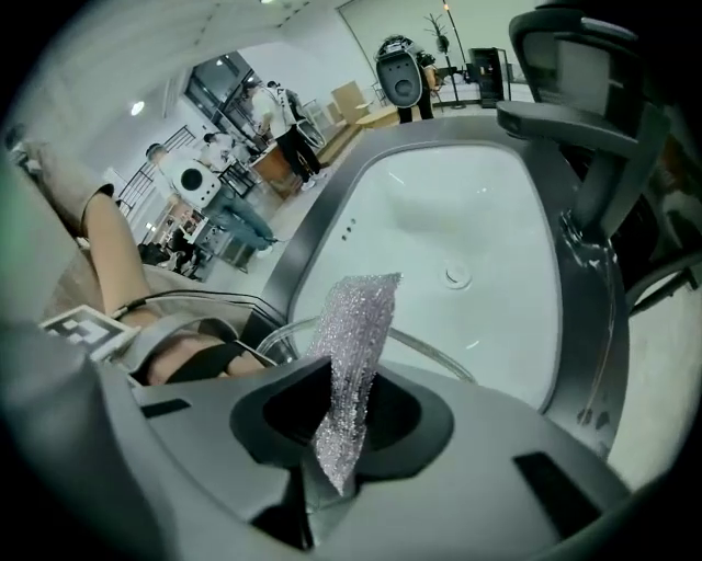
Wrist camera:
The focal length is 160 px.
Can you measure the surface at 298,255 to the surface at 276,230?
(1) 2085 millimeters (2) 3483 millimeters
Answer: 1
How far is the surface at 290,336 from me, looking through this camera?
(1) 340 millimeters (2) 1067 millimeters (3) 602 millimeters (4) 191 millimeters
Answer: 4
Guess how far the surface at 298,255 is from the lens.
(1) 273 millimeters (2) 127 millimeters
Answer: 1
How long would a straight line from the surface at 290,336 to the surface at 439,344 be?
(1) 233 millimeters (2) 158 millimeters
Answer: 1
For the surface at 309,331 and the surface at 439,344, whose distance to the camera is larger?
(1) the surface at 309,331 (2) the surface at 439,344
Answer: 2
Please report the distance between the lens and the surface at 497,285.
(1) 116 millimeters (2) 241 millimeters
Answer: 2
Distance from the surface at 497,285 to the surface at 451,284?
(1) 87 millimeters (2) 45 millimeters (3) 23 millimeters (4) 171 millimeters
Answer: 1
